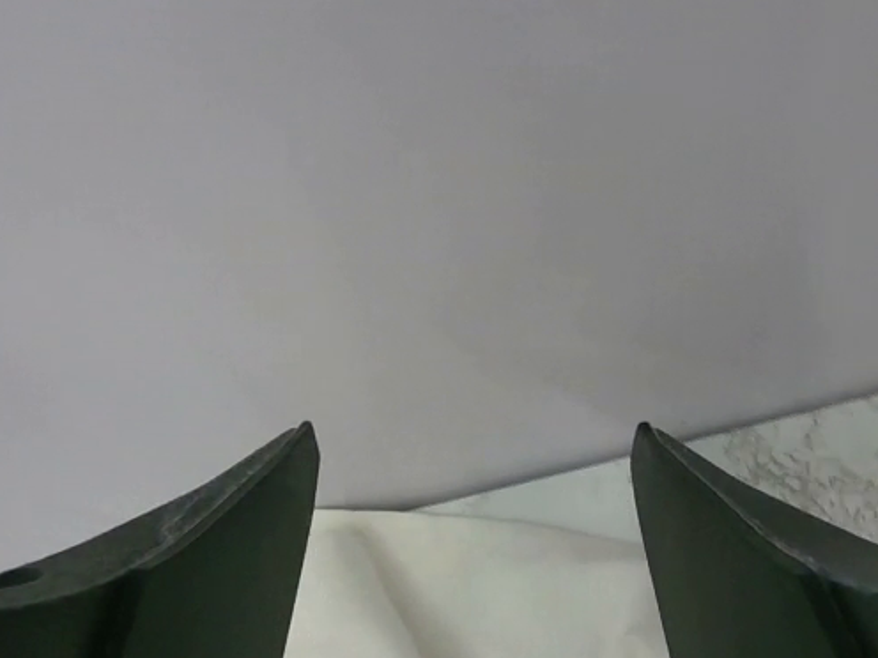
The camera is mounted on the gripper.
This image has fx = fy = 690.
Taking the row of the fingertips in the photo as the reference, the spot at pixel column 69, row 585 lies below it.
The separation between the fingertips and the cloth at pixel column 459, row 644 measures 14.1cm.
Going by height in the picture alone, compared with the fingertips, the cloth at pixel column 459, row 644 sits lower.
